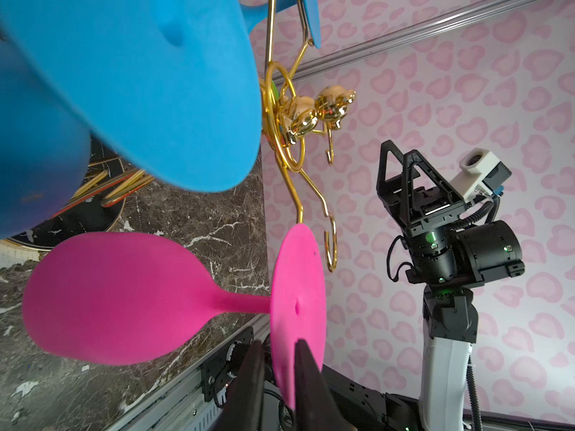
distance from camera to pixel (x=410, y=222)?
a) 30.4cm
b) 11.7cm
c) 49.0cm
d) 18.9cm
a
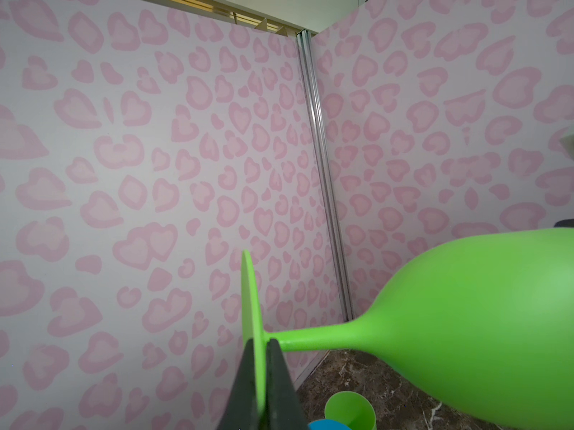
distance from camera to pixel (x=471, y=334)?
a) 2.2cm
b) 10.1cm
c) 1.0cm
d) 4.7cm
b
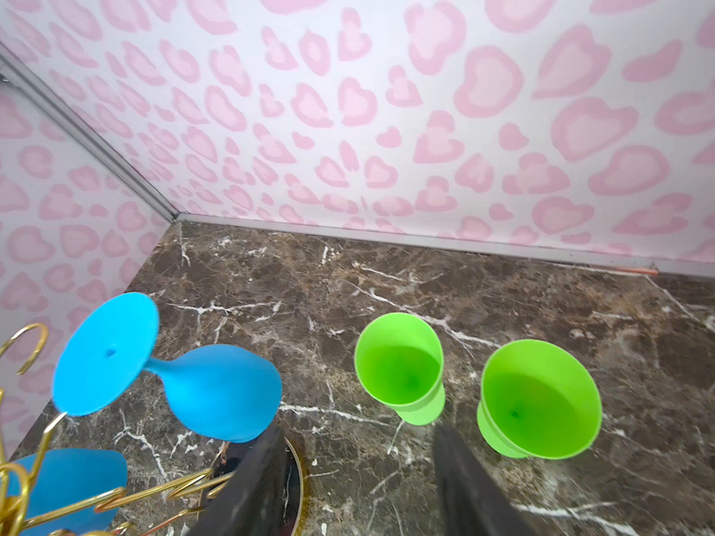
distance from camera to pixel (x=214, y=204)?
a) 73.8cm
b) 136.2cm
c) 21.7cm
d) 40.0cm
a
